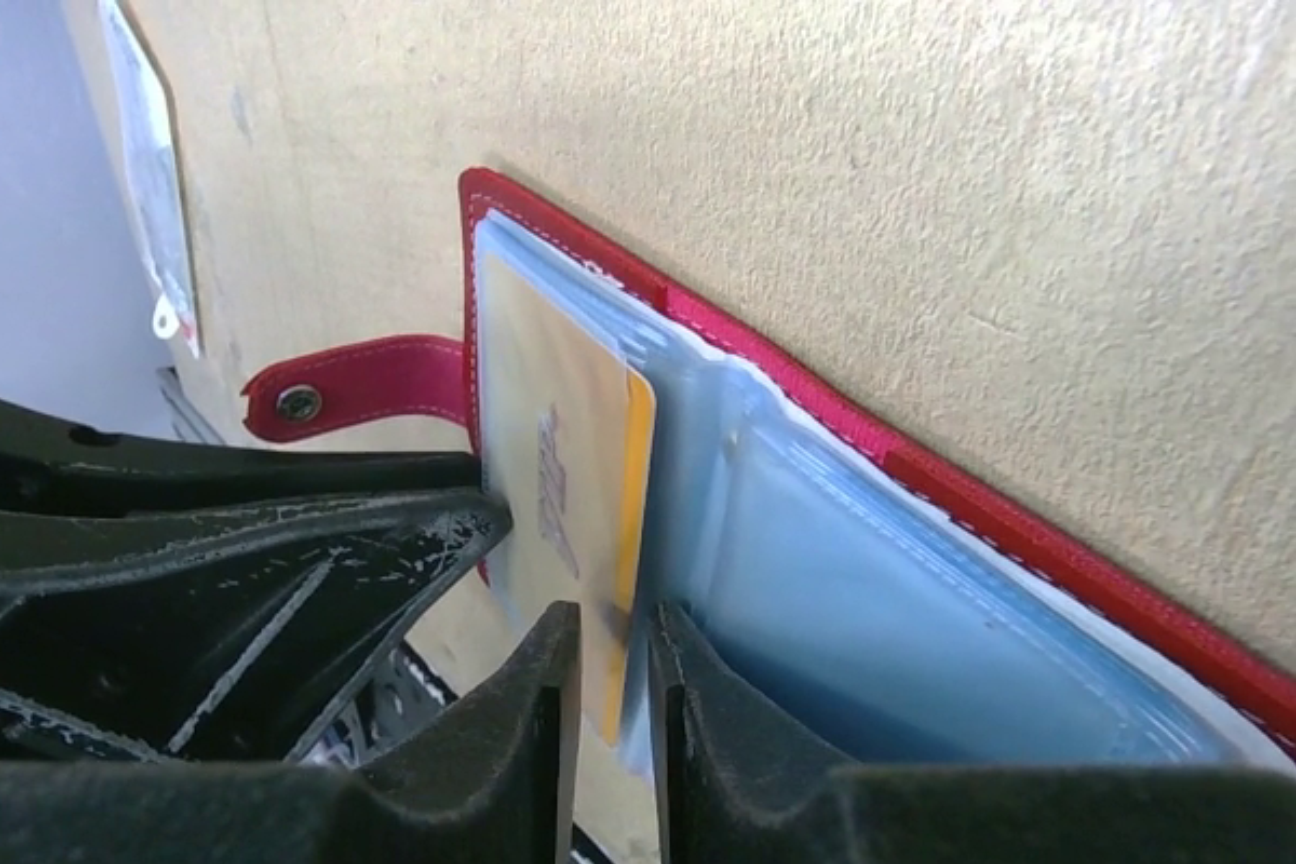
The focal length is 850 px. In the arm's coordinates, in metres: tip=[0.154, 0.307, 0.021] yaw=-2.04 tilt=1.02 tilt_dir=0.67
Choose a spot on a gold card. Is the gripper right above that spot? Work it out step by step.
Gold card: at (567, 409)
Where the gripper would land: (630, 613)
Error right in the image ~ -0.018 m
Error up in the image ~ 0.033 m
Image right, in the arm's axes = (cos(yaw), sin(yaw)) = (cos(-2.04), sin(-2.04)) = (-0.452, -0.892)
Image up, in the arm's axes = (-sin(yaw), cos(yaw)) = (0.892, -0.452)
Move = error right * image right + error up * image up = -0.018 * (-0.452, -0.892) + 0.033 * (0.892, -0.452) = (0.038, 0.001) m
Target = tip + move = (0.154, 0.307) + (0.038, 0.001) = (0.192, 0.308) m
Length of the move = sqrt(0.038**2 + 0.001**2) = 0.038 m
Lined up (within 0.02 m)? 0.038 >= 0.02, so no
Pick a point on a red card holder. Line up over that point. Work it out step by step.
Red card holder: at (394, 376)
Where the gripper would land: (630, 613)
Error right in the image ~ -0.079 m
Error up in the image ~ 0.023 m
Image right, in the arm's axes = (cos(yaw), sin(yaw)) = (cos(-2.04), sin(-2.04)) = (-0.452, -0.892)
Image up, in the arm's axes = (-sin(yaw), cos(yaw)) = (0.892, -0.452)
Move = error right * image right + error up * image up = -0.079 * (-0.452, -0.892) + 0.023 * (0.892, -0.452) = (0.056, 0.060) m
Target = tip + move = (0.154, 0.307) + (0.056, 0.060) = (0.210, 0.367) m
Length of the move = sqrt(0.056**2 + 0.060**2) = 0.082 m
Lined up already (within 0.02 m)? 0.082 >= 0.02, so no
